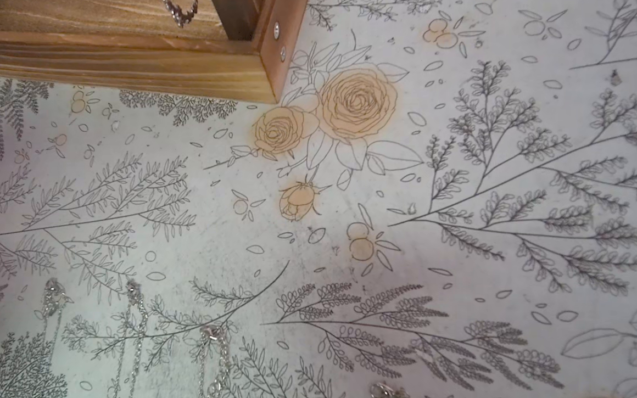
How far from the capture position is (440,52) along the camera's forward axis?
7.68 inches

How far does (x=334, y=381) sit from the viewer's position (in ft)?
0.485

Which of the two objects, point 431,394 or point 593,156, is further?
point 593,156

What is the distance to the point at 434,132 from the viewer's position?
0.594ft

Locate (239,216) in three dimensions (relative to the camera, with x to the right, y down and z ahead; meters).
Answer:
(-0.040, 0.008, 0.178)

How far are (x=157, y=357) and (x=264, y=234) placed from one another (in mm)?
75

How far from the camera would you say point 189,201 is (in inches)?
7.24

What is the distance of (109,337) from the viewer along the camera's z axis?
16.3cm

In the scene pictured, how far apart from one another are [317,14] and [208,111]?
76 millimetres

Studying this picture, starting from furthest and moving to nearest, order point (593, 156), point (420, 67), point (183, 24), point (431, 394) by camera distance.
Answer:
point (183, 24), point (420, 67), point (593, 156), point (431, 394)

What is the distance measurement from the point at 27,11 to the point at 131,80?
0.134m

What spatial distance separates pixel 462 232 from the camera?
0.539 ft

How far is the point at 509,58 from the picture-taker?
0.622 ft

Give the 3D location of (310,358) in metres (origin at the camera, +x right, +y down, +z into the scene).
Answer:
(-0.004, 0.063, 0.152)

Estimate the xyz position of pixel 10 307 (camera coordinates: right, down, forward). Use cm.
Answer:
(-17.3, 5.6, 17.4)

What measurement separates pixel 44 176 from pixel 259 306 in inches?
6.18

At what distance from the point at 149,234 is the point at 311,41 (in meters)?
0.128

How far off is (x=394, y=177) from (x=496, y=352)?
0.252ft

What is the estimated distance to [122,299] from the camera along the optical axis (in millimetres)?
170

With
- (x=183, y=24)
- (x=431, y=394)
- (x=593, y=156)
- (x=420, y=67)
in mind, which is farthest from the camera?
(x=183, y=24)

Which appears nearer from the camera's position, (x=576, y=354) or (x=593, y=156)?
(x=576, y=354)

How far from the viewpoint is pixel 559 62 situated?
18.6 cm

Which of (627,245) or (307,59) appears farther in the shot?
(307,59)
